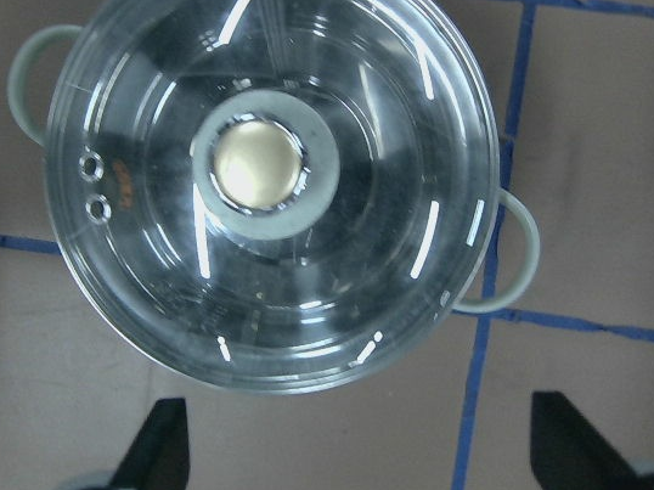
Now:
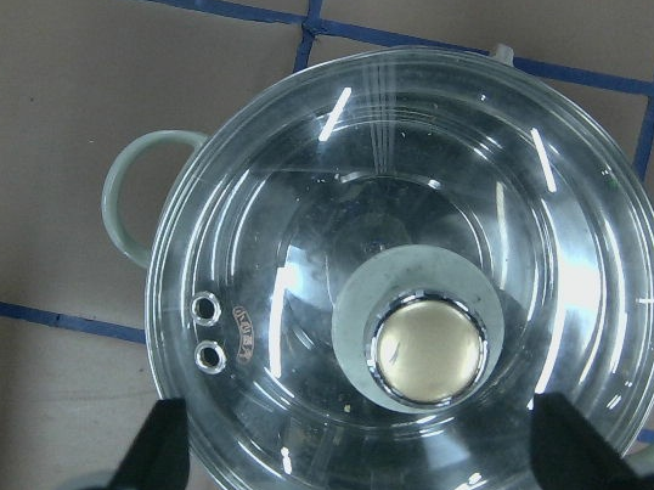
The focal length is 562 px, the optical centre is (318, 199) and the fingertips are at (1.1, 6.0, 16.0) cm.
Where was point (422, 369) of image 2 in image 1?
[251, 178]
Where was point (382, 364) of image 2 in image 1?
[218, 174]
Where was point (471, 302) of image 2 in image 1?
[305, 134]
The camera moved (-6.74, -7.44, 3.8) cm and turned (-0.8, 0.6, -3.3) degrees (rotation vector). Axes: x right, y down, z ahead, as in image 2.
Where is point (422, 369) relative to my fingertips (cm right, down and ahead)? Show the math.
Match in image 1: (251, 178)
Lens distortion: small
Corrected for the turn = (251, 178) rotated by (0.8, -0.6, 3.3) degrees = (247, 166)
Parallax in y = 166 - 369 = -203 px
Pixels from centre = 166 - 199 = -33 px
Depth = (focal length · move down - pixels from centre · move ahead) / parallax = (562 · (-7.44) - (-33) · 3.8) / (-203) = (-4181.28 - (-125.4)) / (-203) = -4055.88 / (-203) = 20.0 cm
Right of the camera = (x - centre x) · depth / focal length = (422 - 318) · 20.0 / 562 = 3.7 cm
Down from the camera = (y - centre y) · depth / focal length = (369 - 199) · 20.0 / 562 = 6.0 cm
From the fingertips = (right, down, depth) - fingertips = (3.7, 6.0, 20.0) - (1.1, 6.0, 16.0) = (2.6, 0.0, 4.0) cm
Between the fingers? no
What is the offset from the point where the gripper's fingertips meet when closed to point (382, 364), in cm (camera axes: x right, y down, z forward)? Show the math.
Match in image 1: (218, 174)
Lens distortion: small
Corrected for the turn = (218, 174) rotated by (0.8, -0.6, 3.3) degrees = (214, 160)
Parallax in y = 160 - 364 = -204 px
Pixels from centre = 160 - 199 = -39 px
Depth = (focal length · move down - pixels from centre · move ahead) / parallax = (562 · (-7.44) - (-39) · 3.8) / (-204) = (-4181.28 - (-148.2)) / (-204) = -4033.08 / (-204) = 19.8 cm
Right of the camera = (x - centre x) · depth / focal length = (382 - 318) · 19.8 / 562 = 2.3 cm
Down from the camera = (y - centre y) · depth / focal length = (364 - 199) · 19.8 / 562 = 5.8 cm
From the fingertips = (right, down, depth) - fingertips = (2.3, 5.8, 19.8) - (1.1, 6.0, 16.0) = (1.2, -0.2, 3.8) cm
Between the fingers? no
